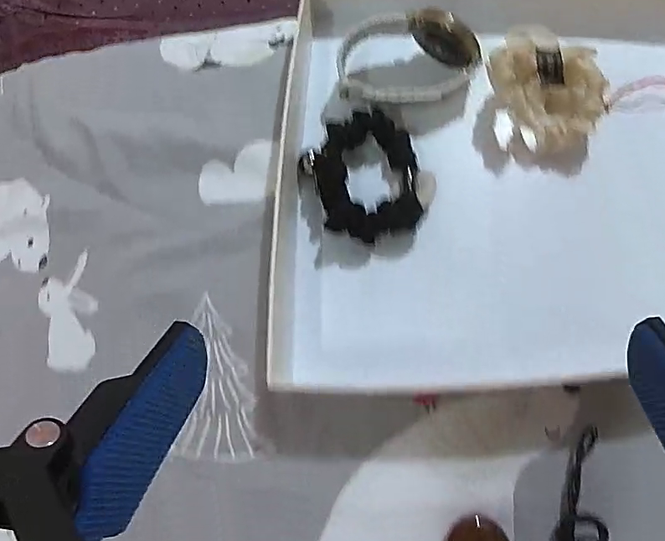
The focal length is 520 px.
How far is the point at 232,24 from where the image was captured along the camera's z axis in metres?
0.927

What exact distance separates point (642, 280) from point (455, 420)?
117mm

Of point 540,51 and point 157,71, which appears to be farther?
point 157,71

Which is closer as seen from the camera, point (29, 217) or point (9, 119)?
point (29, 217)

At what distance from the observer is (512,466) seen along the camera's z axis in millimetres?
210

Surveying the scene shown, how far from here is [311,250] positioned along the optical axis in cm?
25.4

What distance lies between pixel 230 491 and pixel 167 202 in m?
0.152

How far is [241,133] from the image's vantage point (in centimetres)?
28.0

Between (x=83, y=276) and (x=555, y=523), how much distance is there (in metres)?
0.265

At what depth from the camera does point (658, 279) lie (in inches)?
8.91

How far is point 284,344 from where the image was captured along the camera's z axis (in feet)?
0.748

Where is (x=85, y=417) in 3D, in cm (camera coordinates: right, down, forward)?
(-4.4, 2.7, 8.3)

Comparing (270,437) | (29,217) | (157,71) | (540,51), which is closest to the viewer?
(270,437)

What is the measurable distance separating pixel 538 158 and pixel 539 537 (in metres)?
0.193

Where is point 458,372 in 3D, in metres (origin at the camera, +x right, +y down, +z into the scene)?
(0.055, 0.047, 0.226)

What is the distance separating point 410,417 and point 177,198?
164 millimetres

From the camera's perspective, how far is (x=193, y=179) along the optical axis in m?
0.276

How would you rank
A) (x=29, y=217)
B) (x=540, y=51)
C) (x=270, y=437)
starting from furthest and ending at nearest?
(x=29, y=217)
(x=540, y=51)
(x=270, y=437)

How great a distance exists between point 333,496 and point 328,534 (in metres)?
0.018

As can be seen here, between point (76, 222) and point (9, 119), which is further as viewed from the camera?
point (9, 119)

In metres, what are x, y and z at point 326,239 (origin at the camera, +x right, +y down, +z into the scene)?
(-0.003, -0.015, 0.255)

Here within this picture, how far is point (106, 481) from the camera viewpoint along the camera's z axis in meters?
0.077

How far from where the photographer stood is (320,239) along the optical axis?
255mm
